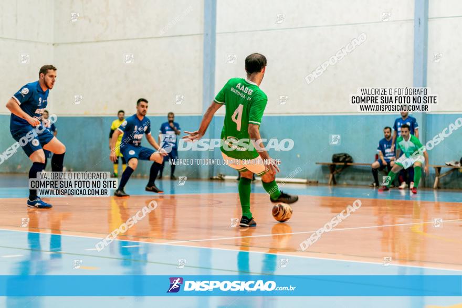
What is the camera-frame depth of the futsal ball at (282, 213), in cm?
903.1
